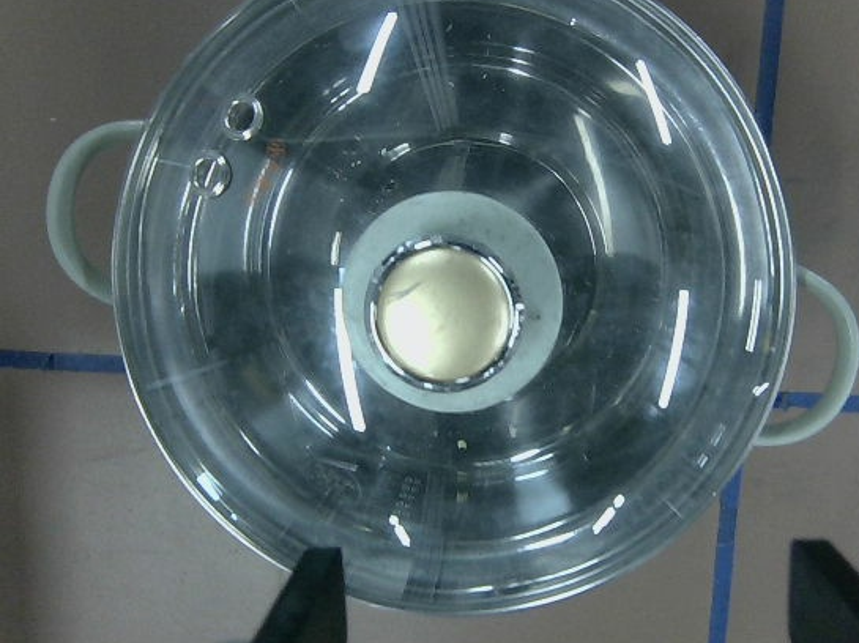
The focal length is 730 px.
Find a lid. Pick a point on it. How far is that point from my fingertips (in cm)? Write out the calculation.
Where the fingertips would meet: at (562, 560), depth ≈ 16.0 cm
Lid: at (453, 278), depth ≈ 20.0 cm
Ahead = object depth - fingertip depth = 20.0 - 16.0 = 4.0 cm
Right of the fingertips ≈ -2.7 cm
Down from the fingertips ≈ -6.3 cm
Distance = sqrt(ahead^2 + right^2 + down^2) = sqrt(4.0^2 + (-2.7)^2 + (-6.3)^2) = 7.9 cm
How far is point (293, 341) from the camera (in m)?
0.316
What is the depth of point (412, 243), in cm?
20.3
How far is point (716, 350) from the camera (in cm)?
28.1
